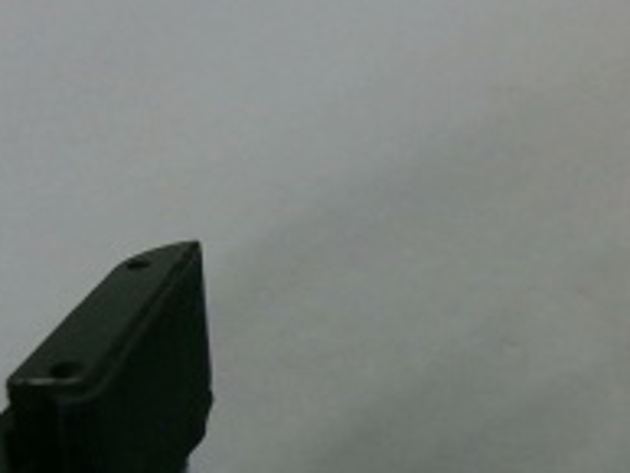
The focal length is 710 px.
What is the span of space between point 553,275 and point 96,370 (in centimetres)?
9.8

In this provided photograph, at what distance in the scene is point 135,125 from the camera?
0.19m

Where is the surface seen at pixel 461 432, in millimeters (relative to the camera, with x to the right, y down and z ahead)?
(27, 36, 129)

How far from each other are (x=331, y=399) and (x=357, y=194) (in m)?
0.05

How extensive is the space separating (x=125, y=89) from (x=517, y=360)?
0.409 ft

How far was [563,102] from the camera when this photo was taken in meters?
0.16

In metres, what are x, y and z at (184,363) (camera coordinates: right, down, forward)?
(-0.016, 0.016, 0.091)

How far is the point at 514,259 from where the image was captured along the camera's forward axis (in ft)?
0.47

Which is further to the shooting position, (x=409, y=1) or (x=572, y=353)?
(x=409, y=1)

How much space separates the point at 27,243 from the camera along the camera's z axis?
0.575 ft

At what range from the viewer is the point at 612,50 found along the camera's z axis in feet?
0.54

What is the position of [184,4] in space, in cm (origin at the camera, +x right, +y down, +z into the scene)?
(-3.6, -6.6, 20.6)

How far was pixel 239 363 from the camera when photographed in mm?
147

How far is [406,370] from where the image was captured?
0.451 feet

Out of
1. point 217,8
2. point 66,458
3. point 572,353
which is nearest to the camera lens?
point 66,458

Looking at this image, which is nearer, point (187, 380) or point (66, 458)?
point (66, 458)

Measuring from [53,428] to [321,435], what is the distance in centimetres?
7.5

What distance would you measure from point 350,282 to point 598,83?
0.245 ft

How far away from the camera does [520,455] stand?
0.12 m

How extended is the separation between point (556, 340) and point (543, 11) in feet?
0.29

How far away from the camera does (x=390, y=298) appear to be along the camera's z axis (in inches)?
5.74

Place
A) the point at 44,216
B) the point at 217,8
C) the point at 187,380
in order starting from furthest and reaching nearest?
the point at 217,8 > the point at 44,216 > the point at 187,380

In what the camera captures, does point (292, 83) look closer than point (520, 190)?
No
